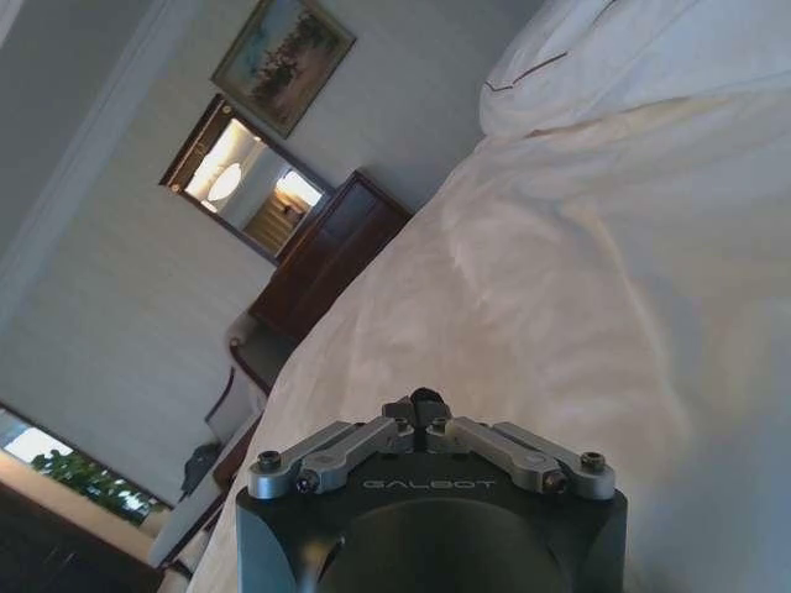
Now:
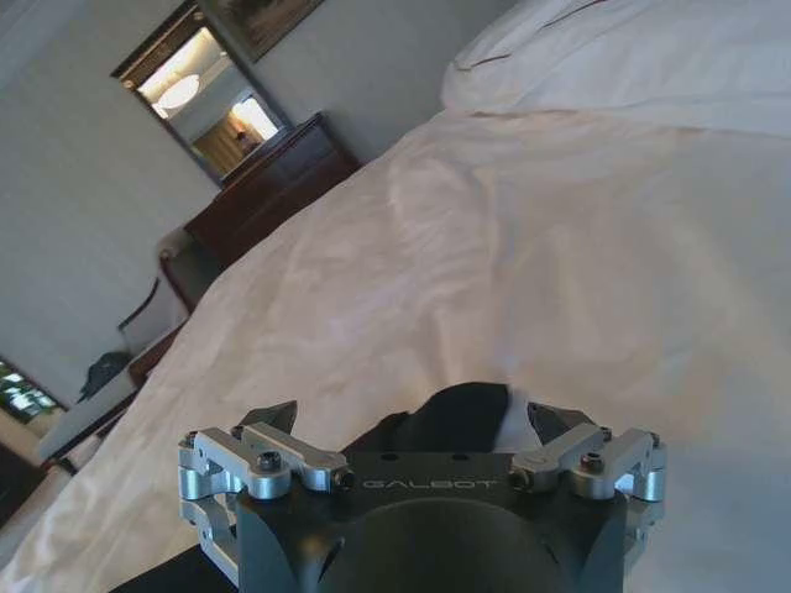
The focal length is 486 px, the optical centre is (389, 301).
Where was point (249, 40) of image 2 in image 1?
[276, 119]
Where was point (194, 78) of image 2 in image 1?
[236, 166]
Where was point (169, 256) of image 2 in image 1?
[238, 343]
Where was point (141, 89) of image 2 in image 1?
[188, 189]
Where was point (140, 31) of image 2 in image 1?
[178, 137]
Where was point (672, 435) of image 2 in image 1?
out of view
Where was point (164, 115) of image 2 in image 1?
[214, 209]
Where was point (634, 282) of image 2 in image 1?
out of view
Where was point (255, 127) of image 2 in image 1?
[300, 197]
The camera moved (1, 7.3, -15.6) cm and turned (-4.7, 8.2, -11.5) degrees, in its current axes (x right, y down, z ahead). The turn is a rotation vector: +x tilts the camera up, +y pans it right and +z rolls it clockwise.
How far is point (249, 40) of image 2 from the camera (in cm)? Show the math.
In image 1: (276, 119)
Lens distortion: small
Without the rotation = (276, 119) rotated by (4.7, -8.2, 11.5) degrees = (241, 36)
Parallax in x = 241 - 249 = -8 px, too small to triangulate
Depth by eye: about 316.4 cm
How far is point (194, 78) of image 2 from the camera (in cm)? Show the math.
In image 1: (236, 166)
Lens distortion: small
Without the rotation = (236, 166) rotated by (4.7, -8.2, 11.5) degrees = (187, 75)
Parallax in x = 187 - 194 = -7 px, too small to triangulate
Depth by eye: about 322.2 cm
